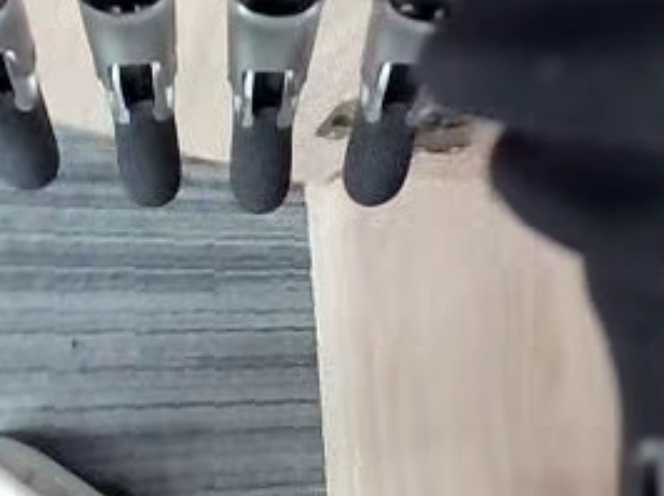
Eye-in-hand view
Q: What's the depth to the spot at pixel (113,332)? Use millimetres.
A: 594 millimetres
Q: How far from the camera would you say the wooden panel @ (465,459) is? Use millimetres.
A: 609 millimetres
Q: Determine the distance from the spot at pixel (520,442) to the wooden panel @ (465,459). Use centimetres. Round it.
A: 5 centimetres
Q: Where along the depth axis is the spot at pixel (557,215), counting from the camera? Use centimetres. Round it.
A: 6 centimetres
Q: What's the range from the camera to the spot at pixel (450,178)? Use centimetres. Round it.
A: 64 centimetres
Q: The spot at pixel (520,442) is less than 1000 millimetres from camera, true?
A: yes
